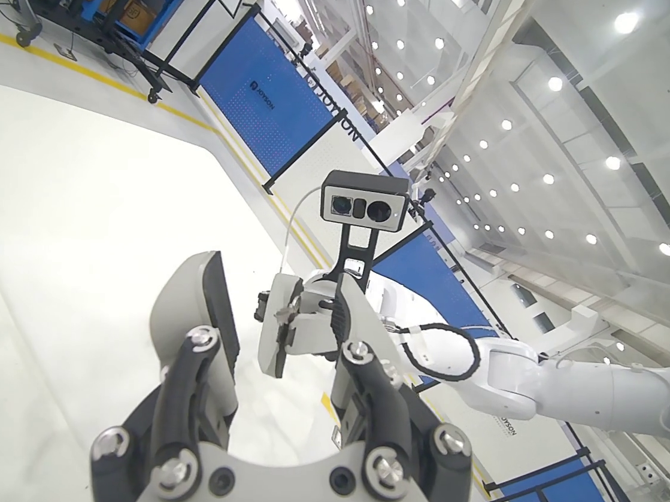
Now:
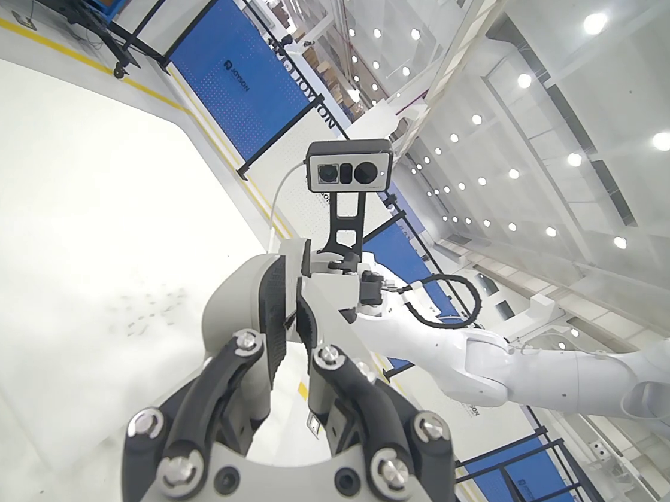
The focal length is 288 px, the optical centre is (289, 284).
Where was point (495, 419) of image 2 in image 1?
[534, 439]
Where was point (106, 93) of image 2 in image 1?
[142, 121]
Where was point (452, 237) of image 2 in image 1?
[484, 246]
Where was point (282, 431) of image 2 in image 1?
[305, 443]
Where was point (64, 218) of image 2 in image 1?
[108, 242]
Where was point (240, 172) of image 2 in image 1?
[266, 187]
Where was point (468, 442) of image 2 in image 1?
[505, 463]
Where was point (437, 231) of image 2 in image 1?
[469, 240]
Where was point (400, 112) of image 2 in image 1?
[426, 120]
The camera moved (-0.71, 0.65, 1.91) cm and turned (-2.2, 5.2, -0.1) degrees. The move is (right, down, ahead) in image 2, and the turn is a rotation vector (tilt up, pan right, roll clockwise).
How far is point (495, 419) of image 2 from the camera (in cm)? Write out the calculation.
In image 1: (534, 439)
Lens distortion: too large to triangulate
Depth by eye ~ 330.0 cm
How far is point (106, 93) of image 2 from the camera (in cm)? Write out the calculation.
In image 1: (142, 121)
Lens distortion: too large to triangulate
Depth by eye ~ 178.2 cm
